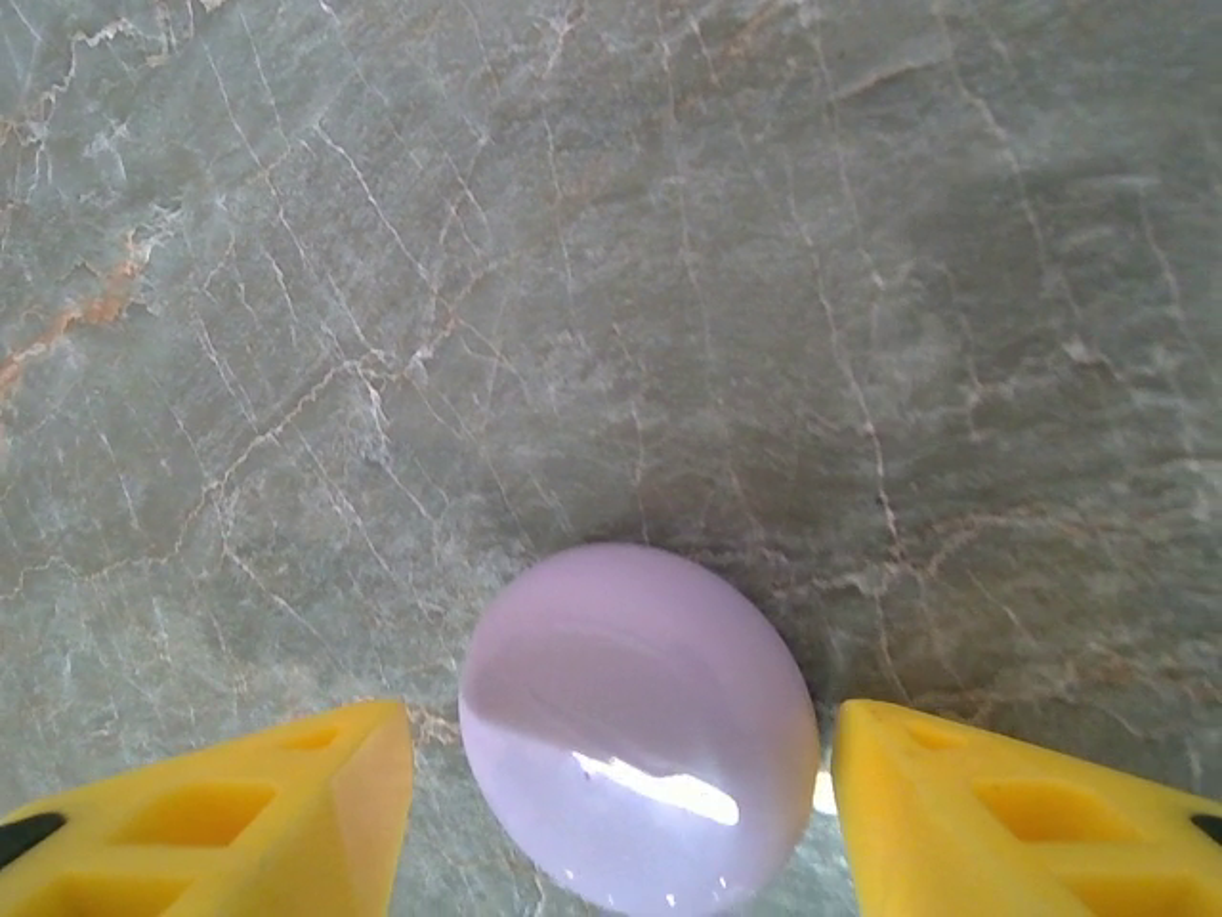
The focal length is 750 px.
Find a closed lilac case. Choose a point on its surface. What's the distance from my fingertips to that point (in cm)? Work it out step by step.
Where the fingertips would meet: at (621, 733), depth ≈ 9.3 cm
Closed lilac case: at (640, 728), depth ≈ 8.7 cm
Forward = object depth − fingertip depth = 8.7 − 9.3 = -0.6 cm
Right of the fingertips ≈ 0.2 cm
Down from the fingertips ≈ -0.3 cm
Straight-line distance = √(forward² + right² + down²) = √((-0.6)² + 0.2² + (-0.3)²) = 0.7 cm
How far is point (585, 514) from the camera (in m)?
0.11
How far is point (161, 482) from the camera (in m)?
0.15
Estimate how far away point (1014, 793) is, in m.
0.07
